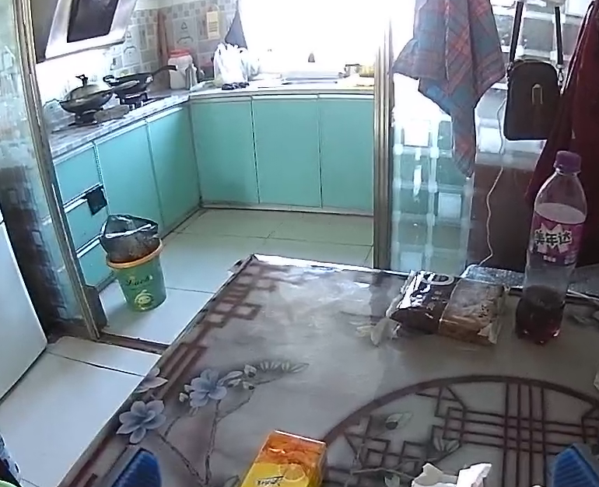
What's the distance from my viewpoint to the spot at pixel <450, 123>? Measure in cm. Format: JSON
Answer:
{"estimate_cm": 109.8}
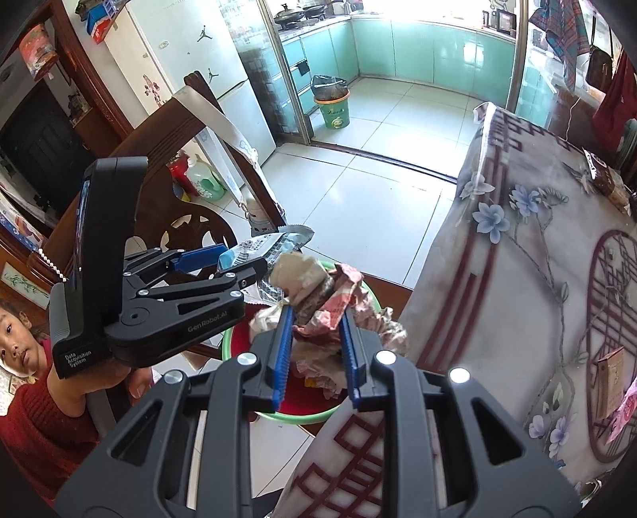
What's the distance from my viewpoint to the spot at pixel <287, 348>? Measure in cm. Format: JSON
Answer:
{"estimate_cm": 9.4}
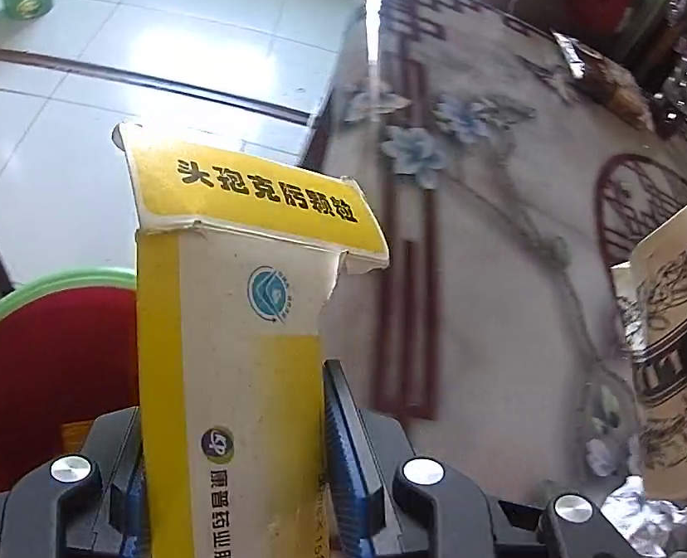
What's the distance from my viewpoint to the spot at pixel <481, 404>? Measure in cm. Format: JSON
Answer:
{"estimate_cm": 30.4}
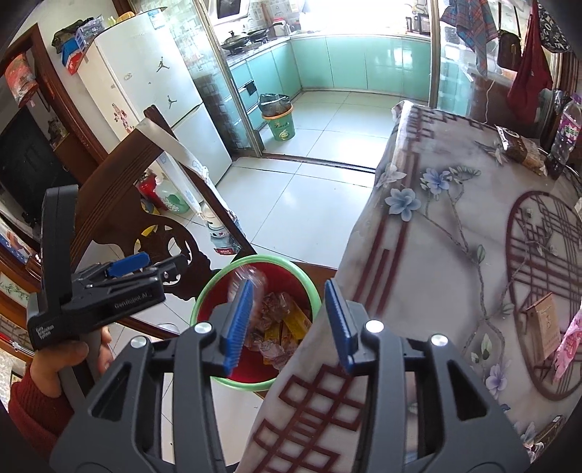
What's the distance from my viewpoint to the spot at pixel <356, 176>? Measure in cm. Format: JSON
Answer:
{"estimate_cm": 140.0}
